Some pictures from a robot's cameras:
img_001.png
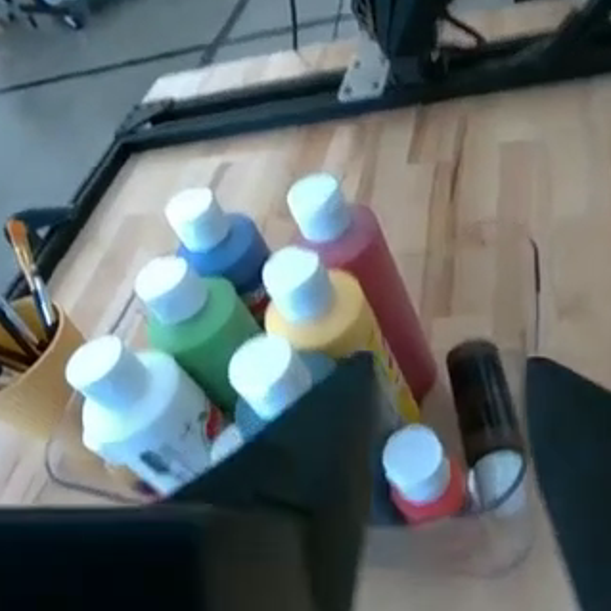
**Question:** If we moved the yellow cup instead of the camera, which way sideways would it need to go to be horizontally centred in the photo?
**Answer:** right

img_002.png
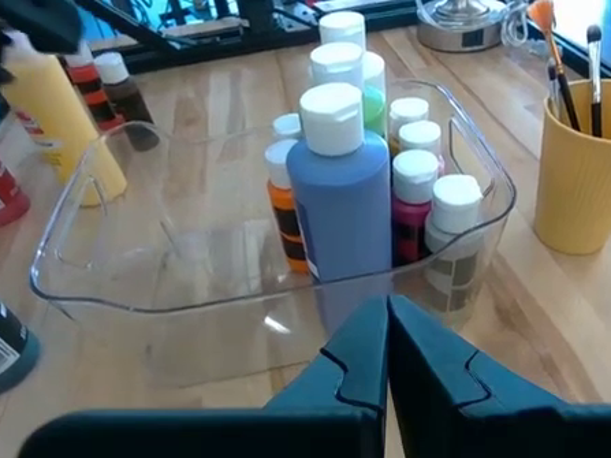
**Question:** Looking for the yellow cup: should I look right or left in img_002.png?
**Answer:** right

